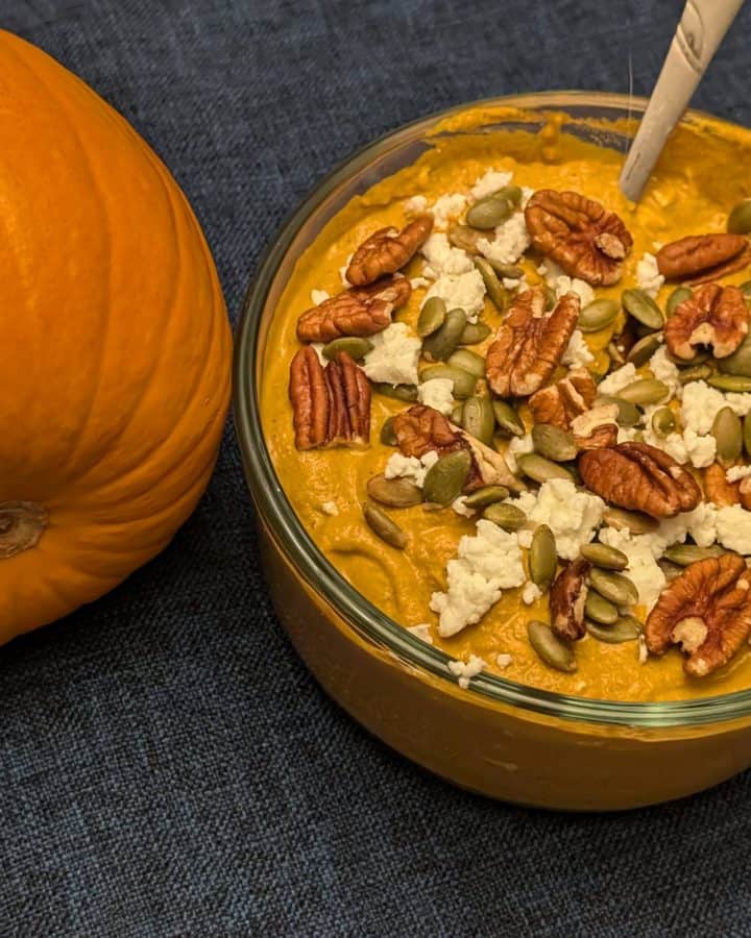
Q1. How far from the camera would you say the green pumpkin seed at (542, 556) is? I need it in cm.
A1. 39.8 cm

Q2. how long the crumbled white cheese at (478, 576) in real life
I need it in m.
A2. 0.026 m

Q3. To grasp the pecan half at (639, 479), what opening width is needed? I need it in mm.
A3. 14 mm

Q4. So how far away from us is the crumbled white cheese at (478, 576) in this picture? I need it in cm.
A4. 39.3 cm

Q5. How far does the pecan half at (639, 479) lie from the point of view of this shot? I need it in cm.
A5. 40.1 cm

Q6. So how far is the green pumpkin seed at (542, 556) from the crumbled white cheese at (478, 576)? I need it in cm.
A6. 1.5 cm

